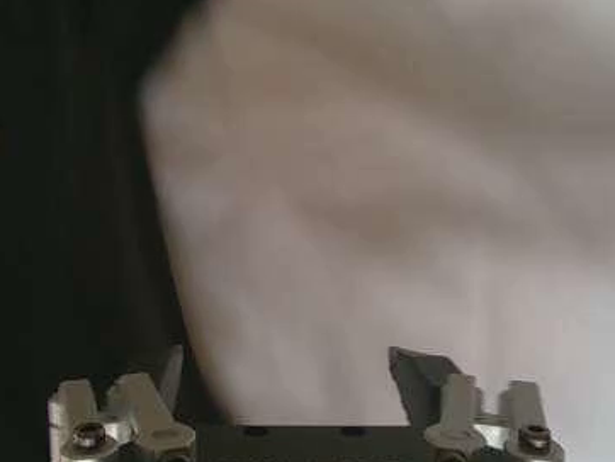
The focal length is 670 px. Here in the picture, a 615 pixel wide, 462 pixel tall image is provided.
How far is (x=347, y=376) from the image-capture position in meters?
0.26

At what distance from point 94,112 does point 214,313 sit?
0.617ft

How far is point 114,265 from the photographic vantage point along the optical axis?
34.6cm

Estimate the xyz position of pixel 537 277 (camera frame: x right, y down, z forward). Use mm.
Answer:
(81, 16, 244)

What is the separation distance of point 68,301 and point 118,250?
37 mm

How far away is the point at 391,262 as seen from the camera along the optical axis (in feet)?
0.89

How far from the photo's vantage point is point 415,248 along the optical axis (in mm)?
269

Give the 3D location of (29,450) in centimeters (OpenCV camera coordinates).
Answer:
(-13.1, 10.4, 30.7)

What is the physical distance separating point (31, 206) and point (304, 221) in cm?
19.0

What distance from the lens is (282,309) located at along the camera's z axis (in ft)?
0.93

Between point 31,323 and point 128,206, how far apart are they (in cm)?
8.1

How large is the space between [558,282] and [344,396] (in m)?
0.09

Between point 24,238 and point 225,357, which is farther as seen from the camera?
point 24,238

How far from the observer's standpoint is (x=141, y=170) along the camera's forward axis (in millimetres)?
379

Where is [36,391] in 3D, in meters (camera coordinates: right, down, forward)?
(-0.135, 0.080, 0.322)

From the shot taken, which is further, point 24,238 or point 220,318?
point 24,238

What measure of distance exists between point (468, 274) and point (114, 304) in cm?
17.7

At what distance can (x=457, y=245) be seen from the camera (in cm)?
26.2

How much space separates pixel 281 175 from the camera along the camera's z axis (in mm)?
312

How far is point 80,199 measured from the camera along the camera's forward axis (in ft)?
1.24
